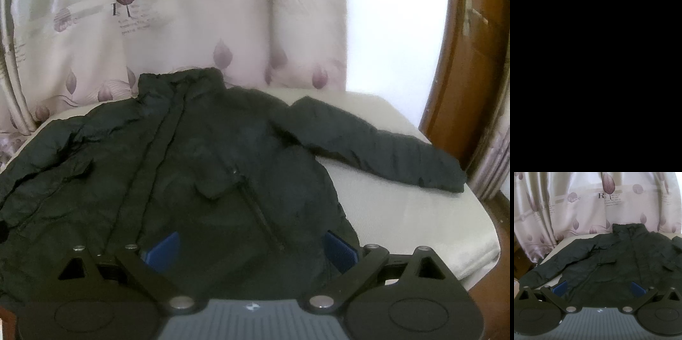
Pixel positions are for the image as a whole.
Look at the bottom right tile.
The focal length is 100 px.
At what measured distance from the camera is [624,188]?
0.499 m

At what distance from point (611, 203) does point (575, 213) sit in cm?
27.7

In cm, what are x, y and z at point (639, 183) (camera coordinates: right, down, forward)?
(27.3, -49.8, 47.4)

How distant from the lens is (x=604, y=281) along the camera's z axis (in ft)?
0.979

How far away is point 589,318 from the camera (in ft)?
0.166

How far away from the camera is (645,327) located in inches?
1.53

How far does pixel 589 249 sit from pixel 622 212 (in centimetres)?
38.1

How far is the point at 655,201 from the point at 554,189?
71.9 cm

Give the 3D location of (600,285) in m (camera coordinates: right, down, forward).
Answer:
(0.006, 0.091, 0.286)

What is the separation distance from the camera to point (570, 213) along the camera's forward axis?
65.4 cm

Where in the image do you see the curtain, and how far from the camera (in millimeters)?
(580, 210), 650 millimeters

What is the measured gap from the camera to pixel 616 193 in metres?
0.512

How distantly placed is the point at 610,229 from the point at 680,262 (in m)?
0.517

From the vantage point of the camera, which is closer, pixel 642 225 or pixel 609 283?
pixel 609 283

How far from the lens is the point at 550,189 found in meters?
0.488

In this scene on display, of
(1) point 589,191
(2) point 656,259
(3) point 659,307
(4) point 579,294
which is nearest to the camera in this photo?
(3) point 659,307

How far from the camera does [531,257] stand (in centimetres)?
86.2

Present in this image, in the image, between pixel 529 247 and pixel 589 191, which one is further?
pixel 529 247
